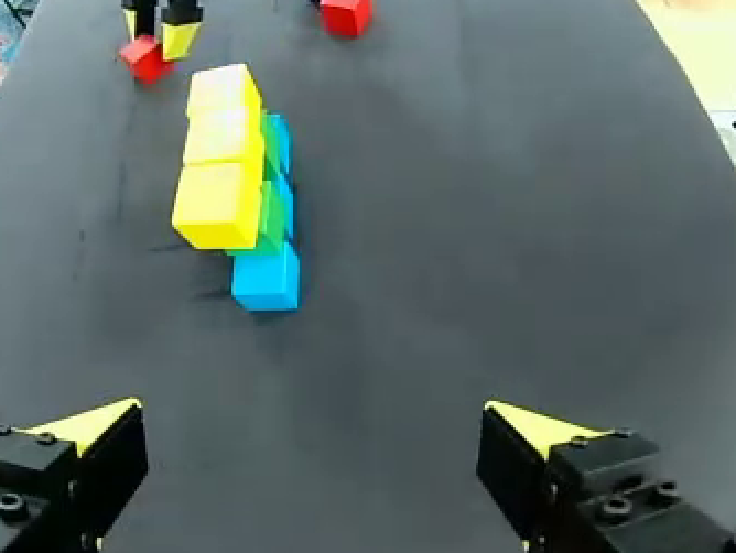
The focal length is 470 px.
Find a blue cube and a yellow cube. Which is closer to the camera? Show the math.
Blue cube: pixel (267, 278), depth ≈ 24.1 cm
Yellow cube: pixel (217, 194), depth ≈ 19.9 cm
Compare the depths: 19.9 < 24.1
Closer: yellow cube
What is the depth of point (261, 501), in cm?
22.1
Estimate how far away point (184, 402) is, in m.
0.253
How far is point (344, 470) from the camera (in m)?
0.221
